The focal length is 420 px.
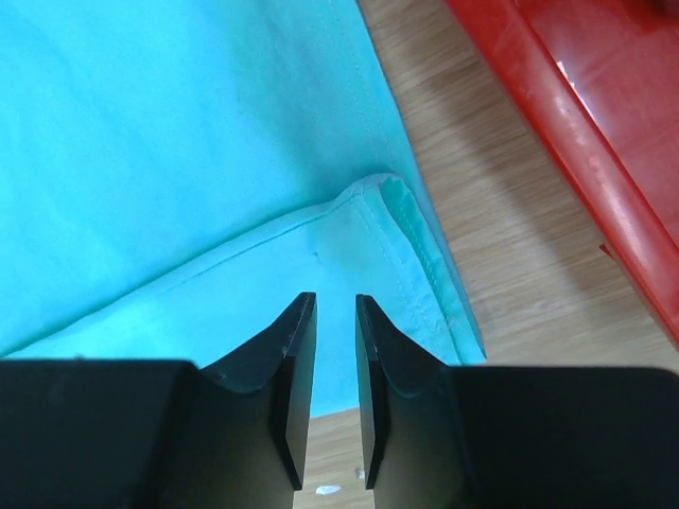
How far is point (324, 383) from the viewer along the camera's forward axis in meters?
0.244

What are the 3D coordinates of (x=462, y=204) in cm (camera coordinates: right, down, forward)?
(5.8, -2.4, 20.0)

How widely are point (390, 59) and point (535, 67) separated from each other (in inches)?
3.57

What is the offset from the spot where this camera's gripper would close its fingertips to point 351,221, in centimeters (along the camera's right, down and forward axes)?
(0.8, -3.5, 6.4)

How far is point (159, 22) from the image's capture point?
20.3 centimetres

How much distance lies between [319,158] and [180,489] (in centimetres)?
18.3

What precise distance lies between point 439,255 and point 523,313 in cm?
5.2

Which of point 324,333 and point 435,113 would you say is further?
point 324,333

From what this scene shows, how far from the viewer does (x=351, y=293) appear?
225 mm

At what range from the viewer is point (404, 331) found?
22.4 centimetres

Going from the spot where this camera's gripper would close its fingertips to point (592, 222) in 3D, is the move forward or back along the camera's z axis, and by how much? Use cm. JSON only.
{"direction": "back", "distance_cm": 2.6}

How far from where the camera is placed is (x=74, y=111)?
0.227m

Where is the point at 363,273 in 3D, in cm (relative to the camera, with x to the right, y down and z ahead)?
(1.2, 1.0, 22.0)

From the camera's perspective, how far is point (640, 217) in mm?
116

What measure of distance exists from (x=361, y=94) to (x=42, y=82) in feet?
0.581

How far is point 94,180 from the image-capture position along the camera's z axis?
23.7 cm

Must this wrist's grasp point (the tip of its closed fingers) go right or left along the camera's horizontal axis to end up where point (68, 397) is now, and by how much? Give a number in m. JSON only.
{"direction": "left", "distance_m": 0.019}

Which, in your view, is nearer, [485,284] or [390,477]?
[390,477]

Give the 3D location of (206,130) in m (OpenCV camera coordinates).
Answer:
(-0.070, -0.064, 0.215)

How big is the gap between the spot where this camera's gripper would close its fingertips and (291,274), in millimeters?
84

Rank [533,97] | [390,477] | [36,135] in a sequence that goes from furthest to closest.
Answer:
[36,135] → [533,97] → [390,477]

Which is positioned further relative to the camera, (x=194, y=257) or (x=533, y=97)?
(x=194, y=257)

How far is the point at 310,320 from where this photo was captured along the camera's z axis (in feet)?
0.401

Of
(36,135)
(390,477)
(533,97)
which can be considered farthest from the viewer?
(36,135)

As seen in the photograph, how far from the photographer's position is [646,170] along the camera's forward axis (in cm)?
17.7

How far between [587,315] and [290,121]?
175 mm

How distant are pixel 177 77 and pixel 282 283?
120 mm
